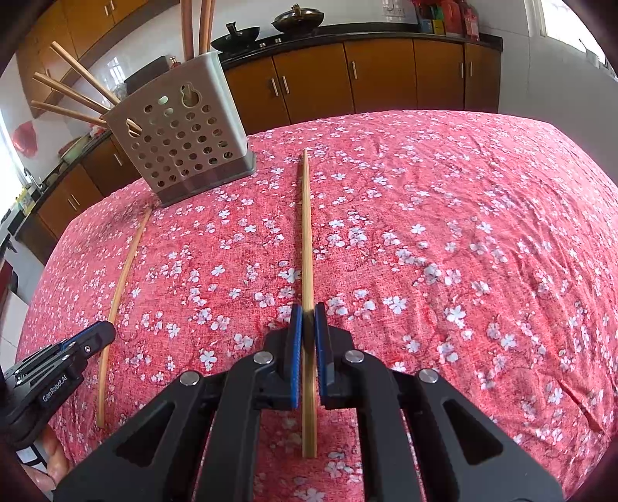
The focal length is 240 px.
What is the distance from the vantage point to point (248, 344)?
0.13 meters

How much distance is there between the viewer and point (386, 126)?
271mm

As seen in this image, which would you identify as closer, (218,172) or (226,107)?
(226,107)

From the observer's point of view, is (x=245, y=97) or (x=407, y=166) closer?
(x=407, y=166)

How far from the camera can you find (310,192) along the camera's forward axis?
0.20 m

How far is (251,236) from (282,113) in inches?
49.26

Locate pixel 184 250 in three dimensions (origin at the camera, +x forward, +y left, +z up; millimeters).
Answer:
(192, 110, 1)

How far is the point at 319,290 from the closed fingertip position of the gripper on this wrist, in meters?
0.02

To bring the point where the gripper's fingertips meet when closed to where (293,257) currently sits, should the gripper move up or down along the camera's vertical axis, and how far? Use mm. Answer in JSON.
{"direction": "up", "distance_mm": 32}

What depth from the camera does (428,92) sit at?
109.3cm

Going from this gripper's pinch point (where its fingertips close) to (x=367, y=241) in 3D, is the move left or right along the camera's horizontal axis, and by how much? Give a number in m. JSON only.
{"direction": "right", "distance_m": 0.038}

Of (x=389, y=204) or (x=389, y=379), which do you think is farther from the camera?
(x=389, y=204)

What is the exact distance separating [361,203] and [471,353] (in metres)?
0.13

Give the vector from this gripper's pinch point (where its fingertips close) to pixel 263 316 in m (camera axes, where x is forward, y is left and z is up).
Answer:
(0.008, 0.028, -0.003)

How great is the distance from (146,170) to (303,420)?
27.8 centimetres

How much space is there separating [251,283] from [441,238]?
0.13 meters

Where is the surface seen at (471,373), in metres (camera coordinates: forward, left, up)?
(0.088, -0.082, -0.062)

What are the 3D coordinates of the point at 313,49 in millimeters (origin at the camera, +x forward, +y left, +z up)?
(901, -23, 1035)

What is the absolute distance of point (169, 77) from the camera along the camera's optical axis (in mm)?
144

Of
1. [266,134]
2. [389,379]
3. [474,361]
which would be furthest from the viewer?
[266,134]

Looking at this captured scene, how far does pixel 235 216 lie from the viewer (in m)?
0.21

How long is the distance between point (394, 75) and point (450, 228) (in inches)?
53.92

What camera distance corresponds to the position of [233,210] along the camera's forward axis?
21.2cm

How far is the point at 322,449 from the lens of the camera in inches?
3.29

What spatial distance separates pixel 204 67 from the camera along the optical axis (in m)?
0.15

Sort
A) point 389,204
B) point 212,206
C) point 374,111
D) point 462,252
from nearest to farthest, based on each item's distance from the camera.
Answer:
1. point 462,252
2. point 389,204
3. point 212,206
4. point 374,111

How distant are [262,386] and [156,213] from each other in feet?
0.88
